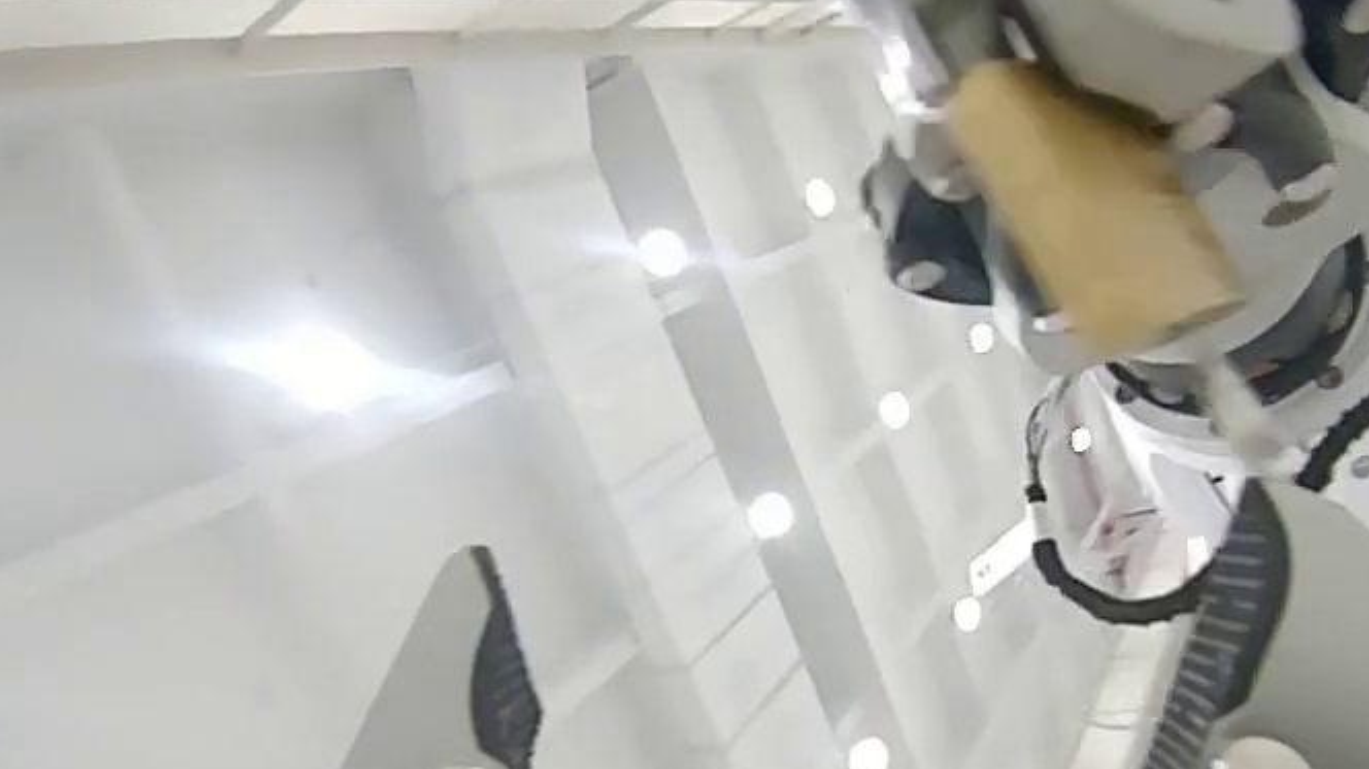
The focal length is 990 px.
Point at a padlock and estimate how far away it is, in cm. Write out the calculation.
Position in the image: (1093, 209)
Opposite edges: (1007, 59), (1174, 339)
Size in pixels = sqrt((1174 - 1007)^2 + (339 - 59)^2) = 326 px
Real size: about 3.5 cm
Distance from the camera = focal length * real size / size in pixels = 990 * 3.5 / 326 = 10.6 cm
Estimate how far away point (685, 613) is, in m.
4.149
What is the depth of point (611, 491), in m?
3.960
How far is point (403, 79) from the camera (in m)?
3.712
